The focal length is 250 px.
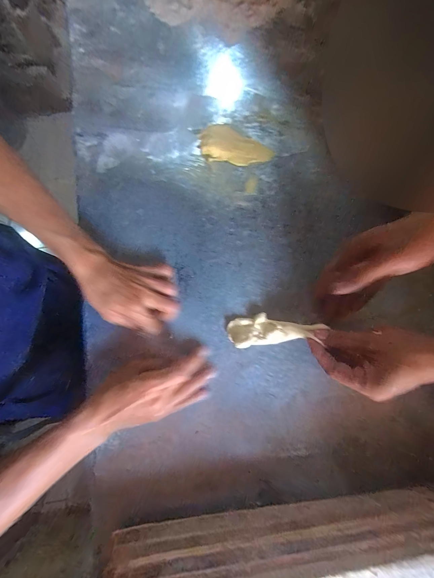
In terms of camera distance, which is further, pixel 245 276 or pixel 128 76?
pixel 128 76

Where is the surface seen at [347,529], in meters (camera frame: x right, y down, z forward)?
(0.144, 0.265, 0.274)

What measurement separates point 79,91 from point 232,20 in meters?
0.322

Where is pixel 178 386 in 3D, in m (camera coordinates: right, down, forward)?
(-0.049, 0.125, 0.317)

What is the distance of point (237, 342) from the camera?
34.3 centimetres

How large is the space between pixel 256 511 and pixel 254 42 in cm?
77.6

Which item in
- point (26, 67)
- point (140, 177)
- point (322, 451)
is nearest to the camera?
point (322, 451)

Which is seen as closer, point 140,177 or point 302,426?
point 302,426

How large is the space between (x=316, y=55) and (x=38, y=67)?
1895mm

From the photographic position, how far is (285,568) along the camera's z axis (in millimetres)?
244

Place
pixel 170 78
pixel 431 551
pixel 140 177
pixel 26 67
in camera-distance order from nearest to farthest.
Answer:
pixel 431 551, pixel 140 177, pixel 170 78, pixel 26 67

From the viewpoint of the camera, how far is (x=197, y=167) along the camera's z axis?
0.408 m

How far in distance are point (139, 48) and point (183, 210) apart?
0.364 m

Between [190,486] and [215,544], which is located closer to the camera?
[215,544]

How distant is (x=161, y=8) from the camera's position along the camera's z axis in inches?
19.78

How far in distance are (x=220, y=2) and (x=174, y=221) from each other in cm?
44.9

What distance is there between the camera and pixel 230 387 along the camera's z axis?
1.140 feet

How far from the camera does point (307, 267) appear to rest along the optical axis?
37.7 centimetres

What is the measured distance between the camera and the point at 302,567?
9.61 inches

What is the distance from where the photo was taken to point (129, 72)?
467mm

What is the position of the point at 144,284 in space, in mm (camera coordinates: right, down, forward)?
(-99, -6, 337)

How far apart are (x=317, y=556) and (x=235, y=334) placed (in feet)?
0.790

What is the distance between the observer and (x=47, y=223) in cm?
30.3
